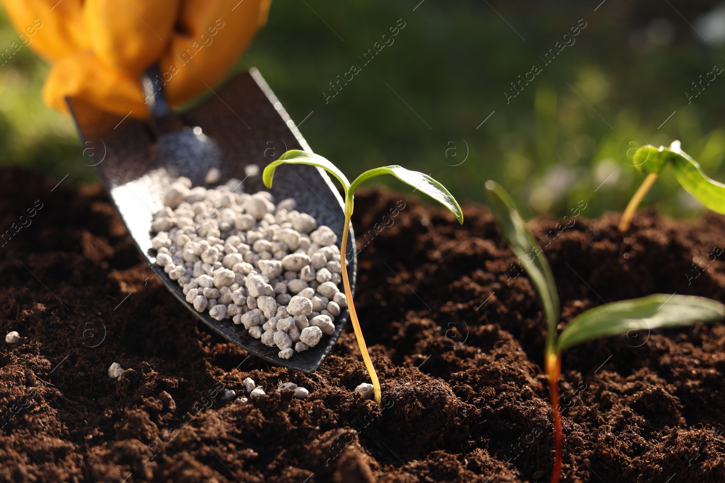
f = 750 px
what is the distance from camera to the pile of fertilizer granules at <252, 263> minus the distance to the young sprout at <349, 193>
(Unit: inches) -> 1.6 inches
Which is nearer to us in this shot, the spot at <101, 121> or the green leaf at <526, 251>? -> the green leaf at <526, 251>
Which is the more distant of the spot at <659, 372> and the spot at <113, 246>? -> the spot at <113, 246>
